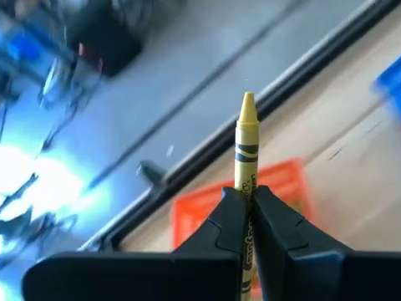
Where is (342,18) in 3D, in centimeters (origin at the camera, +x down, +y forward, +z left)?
(-77.3, 151.8, -83.0)

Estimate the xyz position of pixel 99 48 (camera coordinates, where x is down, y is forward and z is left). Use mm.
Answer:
(-931, 2541, 910)

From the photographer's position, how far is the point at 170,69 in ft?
7.41

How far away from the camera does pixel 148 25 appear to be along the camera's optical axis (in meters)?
2.91

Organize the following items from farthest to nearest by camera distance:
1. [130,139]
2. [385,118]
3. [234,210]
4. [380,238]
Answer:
[130,139]
[385,118]
[380,238]
[234,210]

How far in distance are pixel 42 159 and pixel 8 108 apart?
1932mm

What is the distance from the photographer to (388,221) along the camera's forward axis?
0.773 ft

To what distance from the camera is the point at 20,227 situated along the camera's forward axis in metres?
2.33

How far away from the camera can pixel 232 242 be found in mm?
62

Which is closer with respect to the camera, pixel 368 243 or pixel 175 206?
pixel 368 243

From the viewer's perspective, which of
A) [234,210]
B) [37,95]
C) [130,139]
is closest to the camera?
[234,210]

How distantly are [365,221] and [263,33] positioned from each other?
1.83 meters

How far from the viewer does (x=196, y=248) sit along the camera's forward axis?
0.06 m

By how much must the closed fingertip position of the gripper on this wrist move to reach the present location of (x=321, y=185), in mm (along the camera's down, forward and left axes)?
(18, 179, -113)

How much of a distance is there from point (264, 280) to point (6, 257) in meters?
2.80

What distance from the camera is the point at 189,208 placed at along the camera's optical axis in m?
0.32

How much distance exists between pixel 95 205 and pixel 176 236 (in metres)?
1.82

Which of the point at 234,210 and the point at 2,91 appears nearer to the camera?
the point at 234,210

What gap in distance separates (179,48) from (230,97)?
0.91m

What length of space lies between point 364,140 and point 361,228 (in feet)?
0.32

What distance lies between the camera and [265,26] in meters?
1.87

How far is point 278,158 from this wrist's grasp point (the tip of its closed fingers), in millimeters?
238

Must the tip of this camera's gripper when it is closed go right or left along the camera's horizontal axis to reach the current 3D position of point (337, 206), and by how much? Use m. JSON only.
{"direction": "right", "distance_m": 0.122}

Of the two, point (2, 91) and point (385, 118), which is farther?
point (2, 91)

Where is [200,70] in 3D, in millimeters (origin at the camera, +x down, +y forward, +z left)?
(-594, 2028, 0)

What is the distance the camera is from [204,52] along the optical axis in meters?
2.12

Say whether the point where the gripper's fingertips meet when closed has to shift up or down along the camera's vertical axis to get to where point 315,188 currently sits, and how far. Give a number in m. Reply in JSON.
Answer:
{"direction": "down", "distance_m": 0.022}
